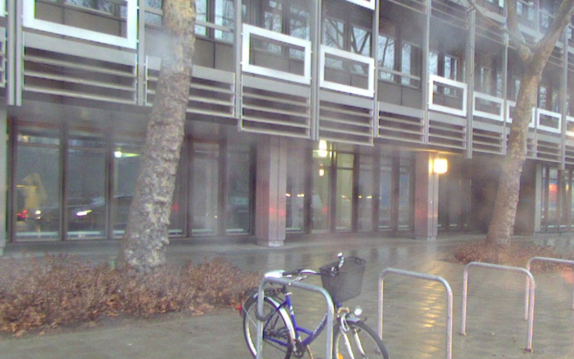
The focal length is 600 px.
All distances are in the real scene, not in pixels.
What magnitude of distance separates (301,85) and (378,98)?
4.38 metres

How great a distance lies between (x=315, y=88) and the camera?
52.5ft

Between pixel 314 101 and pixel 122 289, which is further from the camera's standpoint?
pixel 314 101

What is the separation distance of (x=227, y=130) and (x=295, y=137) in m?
2.55

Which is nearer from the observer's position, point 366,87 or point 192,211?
point 366,87

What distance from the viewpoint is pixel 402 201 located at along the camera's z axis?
27756mm

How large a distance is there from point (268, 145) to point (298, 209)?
5.20 metres

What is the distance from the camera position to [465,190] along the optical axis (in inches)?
1104

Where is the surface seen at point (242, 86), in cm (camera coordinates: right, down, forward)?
(-106, -214, 1461)

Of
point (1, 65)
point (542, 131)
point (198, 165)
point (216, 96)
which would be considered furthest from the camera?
point (542, 131)

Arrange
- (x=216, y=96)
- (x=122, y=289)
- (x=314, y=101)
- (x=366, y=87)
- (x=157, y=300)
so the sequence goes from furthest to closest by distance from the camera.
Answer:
1. (x=366, y=87)
2. (x=314, y=101)
3. (x=216, y=96)
4. (x=157, y=300)
5. (x=122, y=289)

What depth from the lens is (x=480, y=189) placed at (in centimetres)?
2845

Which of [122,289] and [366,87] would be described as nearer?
[122,289]

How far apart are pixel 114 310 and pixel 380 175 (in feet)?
58.2

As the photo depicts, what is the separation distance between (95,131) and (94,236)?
2.77 m

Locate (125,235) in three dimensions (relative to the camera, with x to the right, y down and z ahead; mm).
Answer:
(-2294, 765, 8646)

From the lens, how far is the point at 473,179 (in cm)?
2872

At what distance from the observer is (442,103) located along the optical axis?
1990cm

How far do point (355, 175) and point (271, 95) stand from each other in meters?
7.75

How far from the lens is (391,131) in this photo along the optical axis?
780 inches

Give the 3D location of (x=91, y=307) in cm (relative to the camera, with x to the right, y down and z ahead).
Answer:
(-219, 139, 680)

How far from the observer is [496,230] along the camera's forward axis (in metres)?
15.1

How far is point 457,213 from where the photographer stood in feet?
97.4
